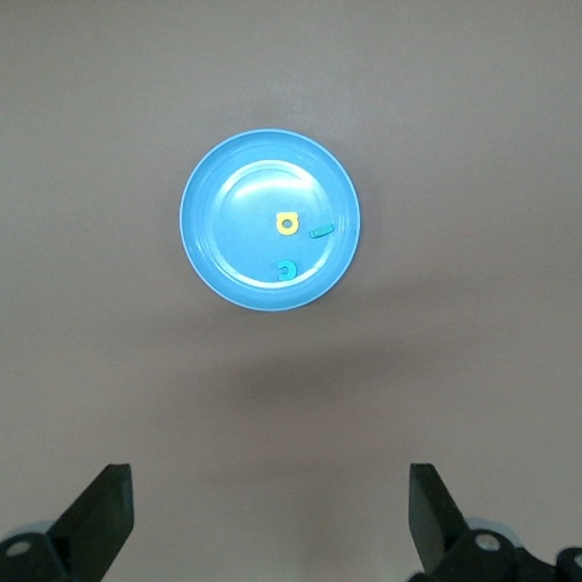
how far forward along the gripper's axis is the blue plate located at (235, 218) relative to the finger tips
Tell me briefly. Estimated 379 millimeters.
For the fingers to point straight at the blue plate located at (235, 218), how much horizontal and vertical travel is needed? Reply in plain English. 65 millimeters to the left and 117 millimeters up, then it's aligned.
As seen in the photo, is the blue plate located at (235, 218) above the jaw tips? Yes.
